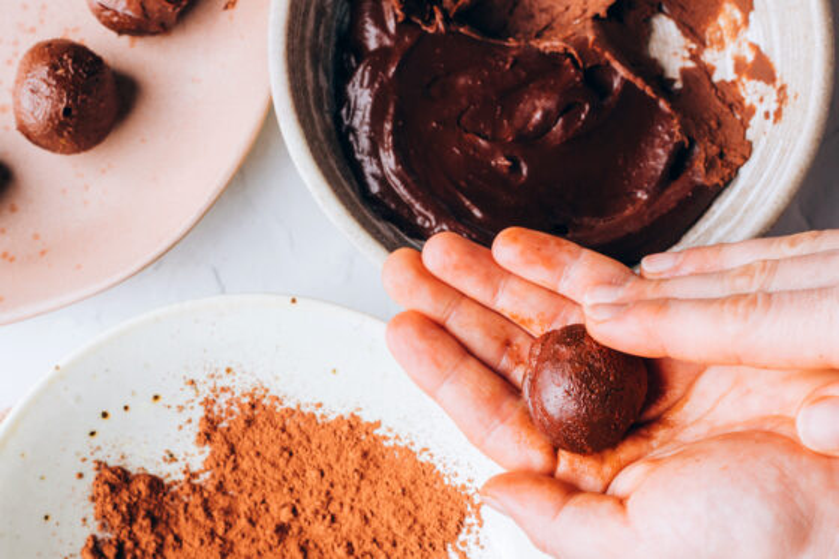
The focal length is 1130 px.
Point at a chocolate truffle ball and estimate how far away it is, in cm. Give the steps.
Position in the image: (583, 390)
Endpoints: (535, 342), (625, 433)
Apparent size = sqrt((625 - 535)^2 + (433 - 342)^2) = 128 px
Physical size ≈ 3.3 cm
Distance from the camera = focal length * physical size / apparent size = 1130 * 3.3 / 128 = 29.1 cm
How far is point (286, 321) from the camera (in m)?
0.342
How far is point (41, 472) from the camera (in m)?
0.344
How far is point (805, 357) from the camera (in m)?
0.252
